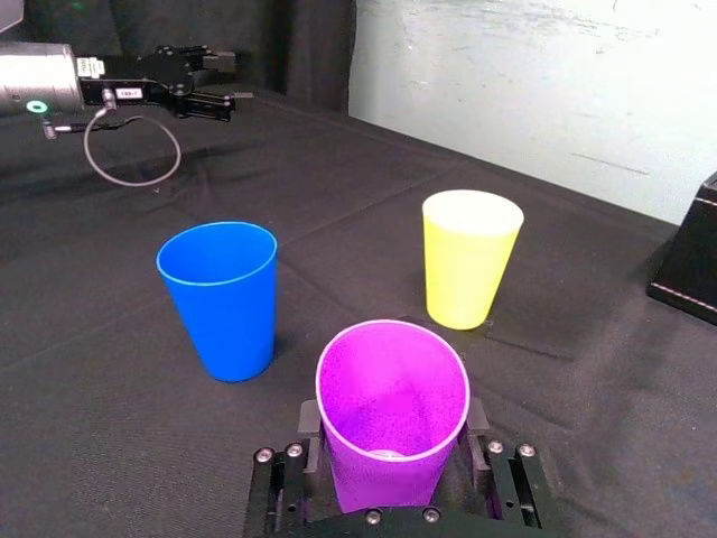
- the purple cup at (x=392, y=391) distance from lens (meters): 0.192
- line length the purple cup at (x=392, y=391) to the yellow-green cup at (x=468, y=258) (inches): 4.3
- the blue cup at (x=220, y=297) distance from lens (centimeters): 22.0
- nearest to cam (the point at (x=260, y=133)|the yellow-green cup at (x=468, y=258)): yellow-green cup at (x=468, y=258)
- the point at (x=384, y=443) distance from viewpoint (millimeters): 210
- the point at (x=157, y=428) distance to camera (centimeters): 24.1
